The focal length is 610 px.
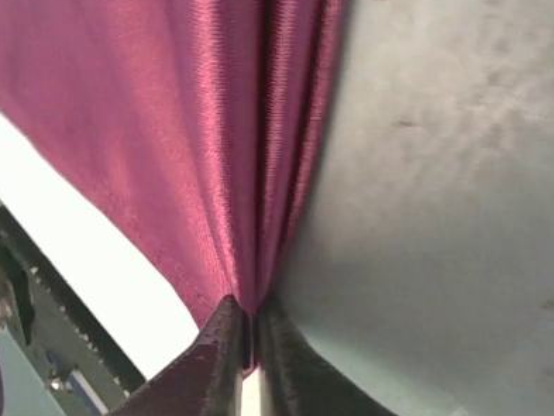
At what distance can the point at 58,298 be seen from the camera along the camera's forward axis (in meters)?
0.30

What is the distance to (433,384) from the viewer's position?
0.12 metres

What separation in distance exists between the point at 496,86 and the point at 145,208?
0.12 meters

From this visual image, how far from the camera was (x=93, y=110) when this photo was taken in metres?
0.18

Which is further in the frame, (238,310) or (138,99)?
(138,99)

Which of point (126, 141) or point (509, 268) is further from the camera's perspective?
point (126, 141)

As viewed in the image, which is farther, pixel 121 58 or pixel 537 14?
pixel 121 58

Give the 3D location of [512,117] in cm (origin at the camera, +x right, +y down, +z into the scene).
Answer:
(3.2, -1.2, 8.4)

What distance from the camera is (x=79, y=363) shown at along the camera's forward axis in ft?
1.01

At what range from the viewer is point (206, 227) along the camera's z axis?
0.15m

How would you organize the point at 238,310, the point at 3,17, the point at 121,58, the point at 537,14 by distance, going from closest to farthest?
the point at 537,14
the point at 238,310
the point at 121,58
the point at 3,17

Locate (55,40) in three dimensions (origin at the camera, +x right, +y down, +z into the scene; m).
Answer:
(-0.066, -0.050, 0.182)

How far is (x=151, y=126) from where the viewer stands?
0.519 feet

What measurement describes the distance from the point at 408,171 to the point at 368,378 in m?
0.05

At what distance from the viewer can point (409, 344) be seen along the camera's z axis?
0.381 feet

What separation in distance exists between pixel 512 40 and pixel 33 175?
0.714ft

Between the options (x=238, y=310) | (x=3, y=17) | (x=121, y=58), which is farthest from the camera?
(x=3, y=17)

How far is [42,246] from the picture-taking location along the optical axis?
28.1 cm

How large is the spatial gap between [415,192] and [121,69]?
92mm

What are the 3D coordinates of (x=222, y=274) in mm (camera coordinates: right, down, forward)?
(-14, 17, 152)

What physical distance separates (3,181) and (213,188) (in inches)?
7.99

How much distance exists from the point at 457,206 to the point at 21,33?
0.16 meters

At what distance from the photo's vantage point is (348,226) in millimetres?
116
